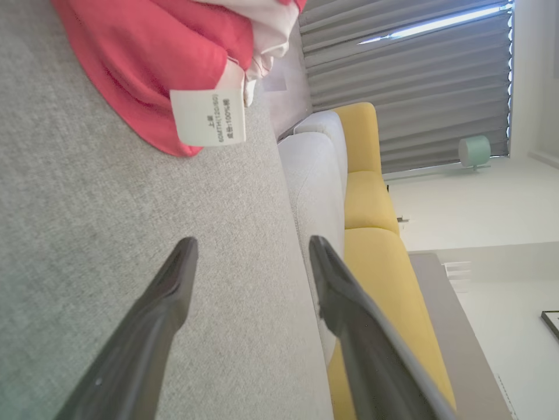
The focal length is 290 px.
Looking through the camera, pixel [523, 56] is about 3.03 m away.
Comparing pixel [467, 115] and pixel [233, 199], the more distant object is pixel [467, 115].
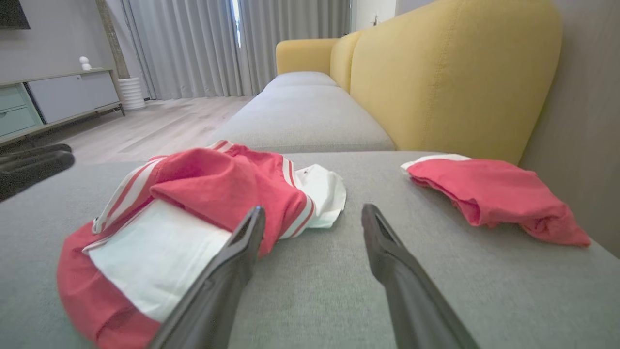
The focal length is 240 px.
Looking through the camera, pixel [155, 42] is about 3.22 m away.
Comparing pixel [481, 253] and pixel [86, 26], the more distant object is pixel [86, 26].
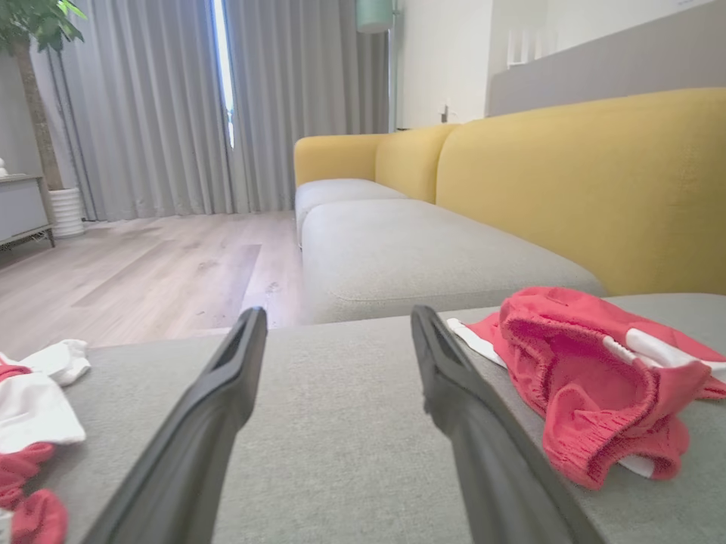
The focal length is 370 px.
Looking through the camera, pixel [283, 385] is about 0.32 m away.
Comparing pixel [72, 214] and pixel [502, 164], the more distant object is pixel [72, 214].
